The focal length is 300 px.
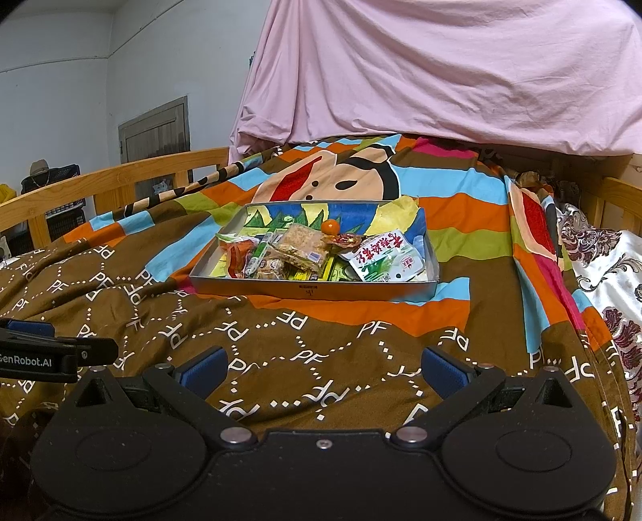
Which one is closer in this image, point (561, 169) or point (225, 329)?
point (225, 329)

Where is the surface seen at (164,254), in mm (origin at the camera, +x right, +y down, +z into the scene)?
(-259, -36, 436)

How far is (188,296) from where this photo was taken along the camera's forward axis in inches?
15.56

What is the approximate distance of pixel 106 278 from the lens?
13.78 inches

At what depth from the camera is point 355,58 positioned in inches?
30.01

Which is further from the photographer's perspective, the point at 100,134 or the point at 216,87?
the point at 100,134

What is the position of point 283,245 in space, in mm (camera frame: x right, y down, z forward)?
(-57, -44, 417)

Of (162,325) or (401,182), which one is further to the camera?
(401,182)

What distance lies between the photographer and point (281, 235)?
1.599 ft

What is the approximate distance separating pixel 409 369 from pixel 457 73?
26.79 inches

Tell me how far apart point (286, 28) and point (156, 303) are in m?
1.09

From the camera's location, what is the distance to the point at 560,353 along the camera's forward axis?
0.19 m

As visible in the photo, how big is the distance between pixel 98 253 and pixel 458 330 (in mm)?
507

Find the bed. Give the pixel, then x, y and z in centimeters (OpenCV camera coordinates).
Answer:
(321, 361), at (-0.3, 8.1, 28.0)

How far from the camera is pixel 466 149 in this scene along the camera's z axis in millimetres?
618

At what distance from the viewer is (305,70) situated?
0.88 m

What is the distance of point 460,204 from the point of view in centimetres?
50.8

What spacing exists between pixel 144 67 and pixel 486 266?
7.339 feet
